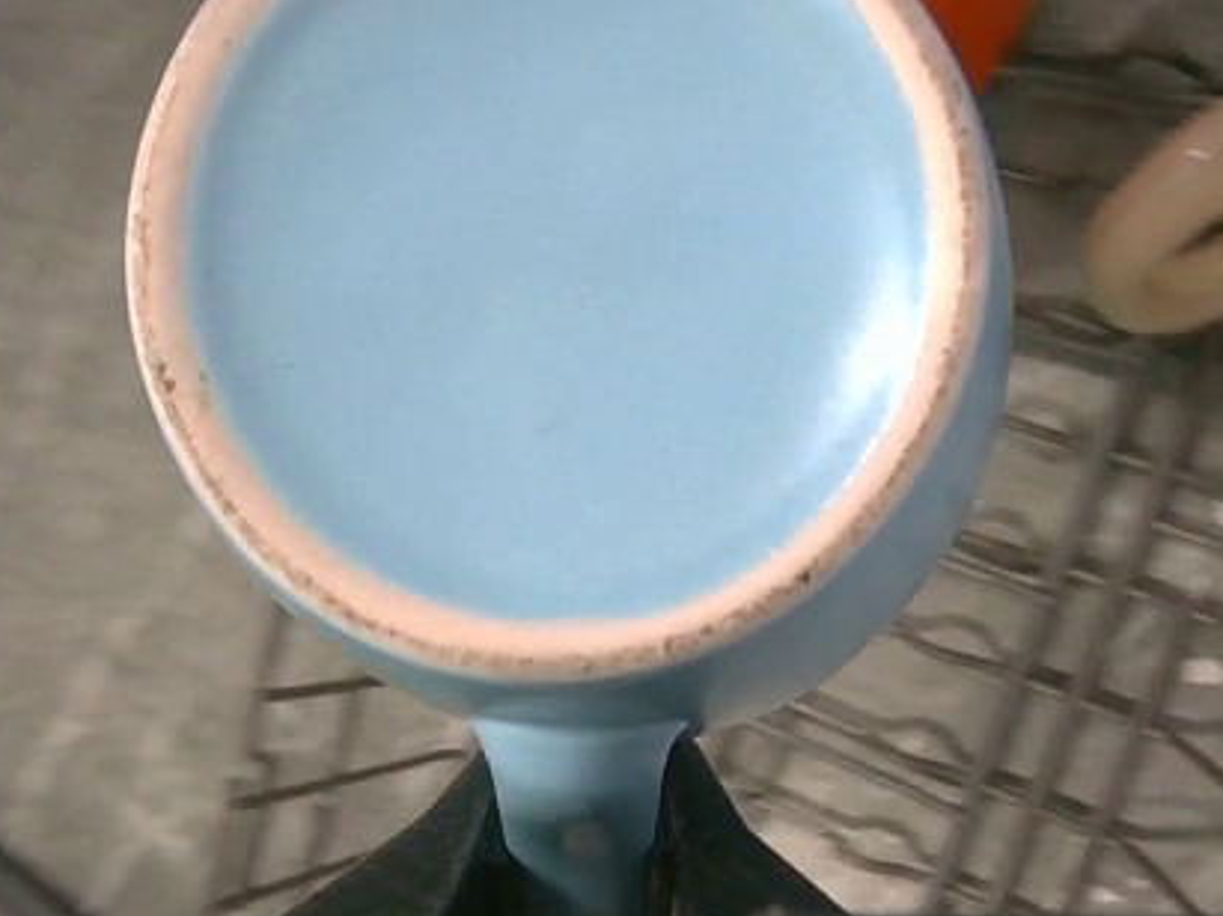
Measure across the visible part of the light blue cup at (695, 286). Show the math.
Actual size: about 6.1 cm
Edge pixels: (274, 587), (967, 93)
Apparent size = sqrt((967 - 274)^2 + (587 - 93)^2) = 851 px
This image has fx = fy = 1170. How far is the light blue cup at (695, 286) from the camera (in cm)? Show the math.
Depth = focal length * actual size / apparent size = 1170 * 6.1 / 851 = 8.4 cm
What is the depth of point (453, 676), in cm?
8.4
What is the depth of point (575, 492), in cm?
8.5
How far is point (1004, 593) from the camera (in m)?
0.294
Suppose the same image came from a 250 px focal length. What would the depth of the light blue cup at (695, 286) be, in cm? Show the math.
Depth = focal length * actual size / apparent size = 250 * 6.1 / 851 = 1.8 cm
